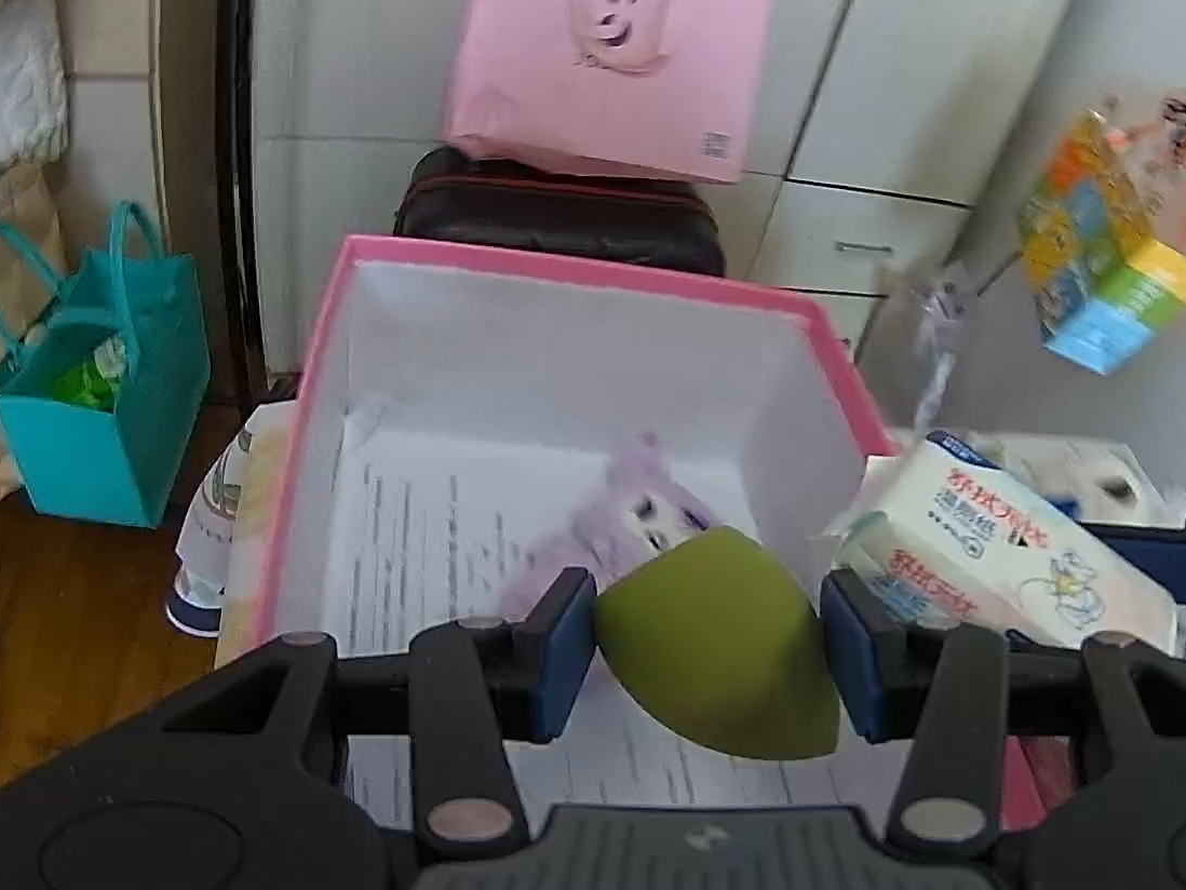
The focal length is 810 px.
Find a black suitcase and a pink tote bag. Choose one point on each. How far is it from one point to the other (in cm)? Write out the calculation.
Black suitcase: at (467, 202), depth ≈ 78.4 cm
Pink tote bag: at (611, 51), depth ≈ 76.5 cm
Gap in the image plane ≈ 21.3 cm
Depth gap = 78.4 - 76.5 = 1.9 cm
Total distance = √(gap in the image plane² + depth gap²) = √(21.3² + 1.9²) = 21.4 cm
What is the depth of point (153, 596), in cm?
87.5
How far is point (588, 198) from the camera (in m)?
0.832
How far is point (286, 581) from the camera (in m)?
0.196
